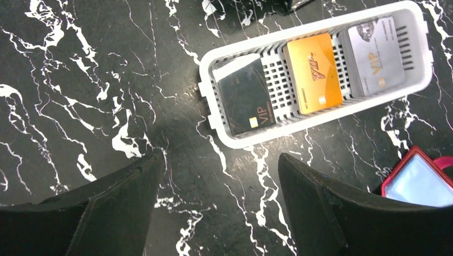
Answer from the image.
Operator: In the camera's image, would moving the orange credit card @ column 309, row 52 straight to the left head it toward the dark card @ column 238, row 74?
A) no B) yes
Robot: B
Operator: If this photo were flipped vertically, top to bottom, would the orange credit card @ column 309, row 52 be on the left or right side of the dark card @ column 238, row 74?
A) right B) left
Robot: A
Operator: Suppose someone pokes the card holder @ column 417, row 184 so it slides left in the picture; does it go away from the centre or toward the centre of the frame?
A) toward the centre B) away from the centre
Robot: A
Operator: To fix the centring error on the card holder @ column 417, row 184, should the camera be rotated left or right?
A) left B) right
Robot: B
